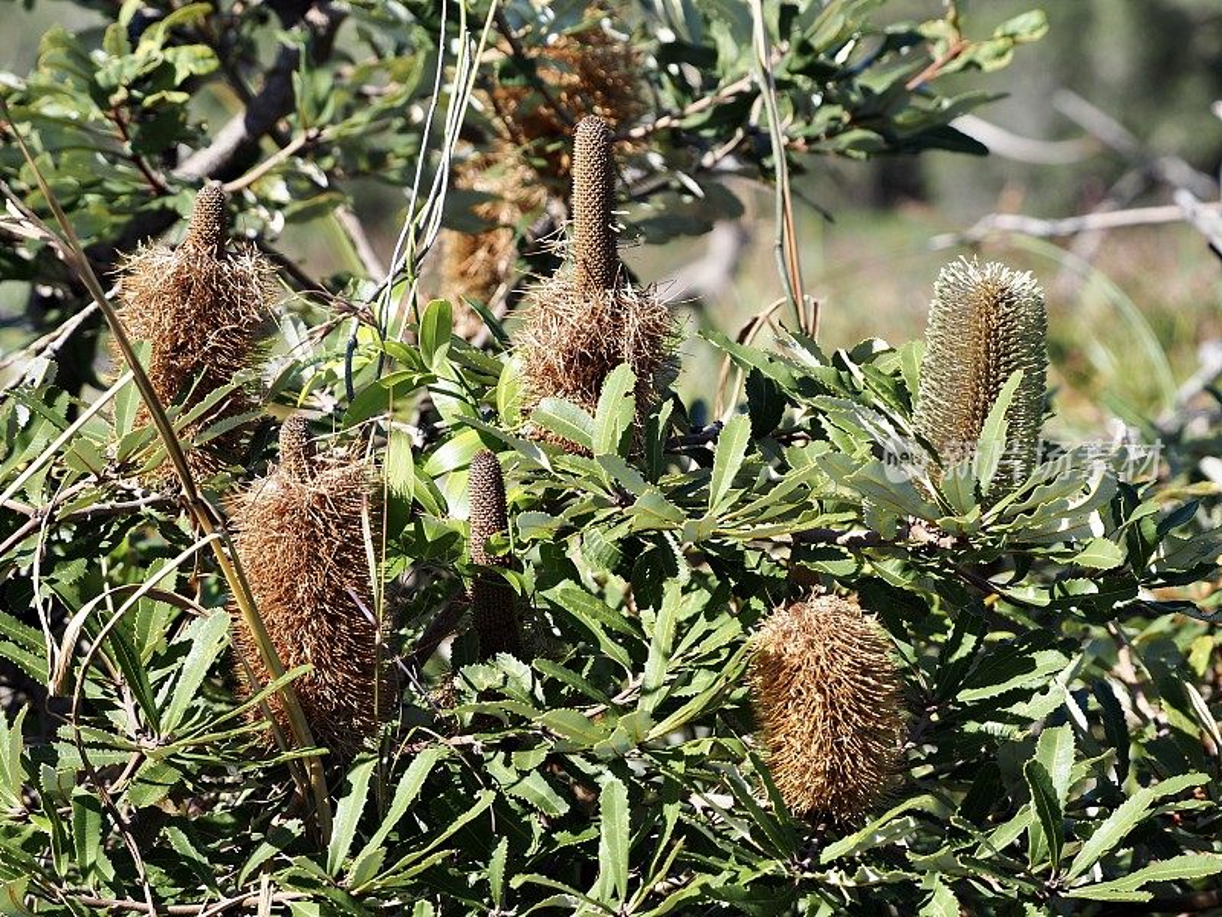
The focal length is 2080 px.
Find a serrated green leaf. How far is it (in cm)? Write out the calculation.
Pixel: (613, 841)
Opposite edges: (613, 777), (613, 902)
Apparent size = 902 - 777 = 125 px
Real size: about 5.0 cm
Distance = focal length * real size / apparent size = 2080 * 5.0 / 125 = 83.2 cm
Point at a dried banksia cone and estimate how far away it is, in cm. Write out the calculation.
Pixel: (315, 589)
Opposite edges: (290, 417), (342, 754)
Apparent size = sqrt((342 - 290)^2 + (754 - 417)^2) = 341 px
Real size: about 13.7 cm
Distance = focal length * real size / apparent size = 2080 * 13.7 / 341 = 83.6 cm
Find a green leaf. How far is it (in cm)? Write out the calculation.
Pixel: (1128, 819)
Opposite edges: (1066, 873), (1198, 772)
Apparent size = sqrt((1198 - 1066)^2 + (873 - 772)^2) = 166 px
Real size: about 6.8 cm
Distance = focal length * real size / apparent size = 2080 * 6.8 / 166 = 85.2 cm
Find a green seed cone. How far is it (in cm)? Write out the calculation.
Pixel: (982, 366)
Opposite edges: (986, 265), (992, 497)
Apparent size = sqrt((992 - 986)^2 + (497 - 265)^2) = 232 px
Real size: about 9.8 cm
Distance = focal length * real size / apparent size = 2080 * 9.8 / 232 = 87.9 cm
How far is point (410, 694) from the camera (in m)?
0.911
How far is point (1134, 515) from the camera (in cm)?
89.8
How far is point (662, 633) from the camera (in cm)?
86.0
